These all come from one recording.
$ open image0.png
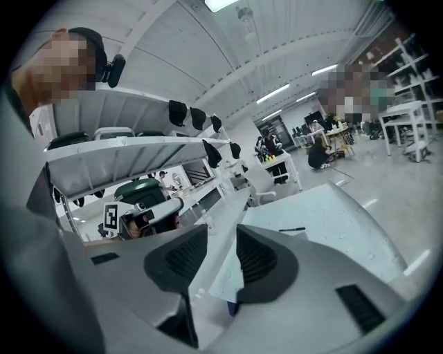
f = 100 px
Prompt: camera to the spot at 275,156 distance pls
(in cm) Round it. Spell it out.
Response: Two hundred thirty-three centimetres

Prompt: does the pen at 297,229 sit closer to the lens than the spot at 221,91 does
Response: Yes

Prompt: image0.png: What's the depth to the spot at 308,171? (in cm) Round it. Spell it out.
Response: Two hundred thirty-two centimetres

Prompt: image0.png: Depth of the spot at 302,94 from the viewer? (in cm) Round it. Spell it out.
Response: Three hundred sixty-two centimetres

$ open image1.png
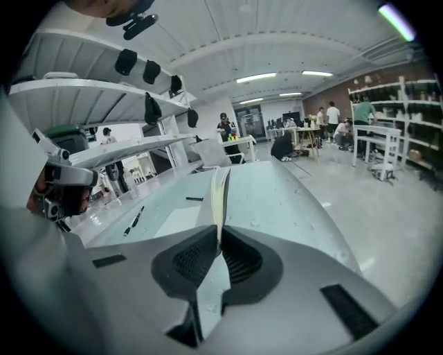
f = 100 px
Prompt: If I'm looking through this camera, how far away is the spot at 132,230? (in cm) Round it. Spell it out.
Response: Thirty centimetres

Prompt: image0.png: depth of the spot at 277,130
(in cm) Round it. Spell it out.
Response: Four hundred ninety-six centimetres

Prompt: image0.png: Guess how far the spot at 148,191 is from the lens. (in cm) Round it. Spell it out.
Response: Fifty-three centimetres

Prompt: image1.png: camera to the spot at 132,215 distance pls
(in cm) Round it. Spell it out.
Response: Thirty-eight centimetres

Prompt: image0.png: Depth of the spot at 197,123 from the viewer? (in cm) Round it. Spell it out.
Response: Ninety-nine centimetres

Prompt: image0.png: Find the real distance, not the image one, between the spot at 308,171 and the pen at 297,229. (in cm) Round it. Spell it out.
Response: Two hundred seventy-two centimetres

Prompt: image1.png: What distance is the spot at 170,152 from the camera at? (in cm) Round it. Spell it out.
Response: One hundred seventy-three centimetres

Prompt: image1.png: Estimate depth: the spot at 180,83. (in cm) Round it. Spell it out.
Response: Ninety-nine centimetres

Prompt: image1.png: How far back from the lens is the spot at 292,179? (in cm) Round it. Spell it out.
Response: Thirty-one centimetres

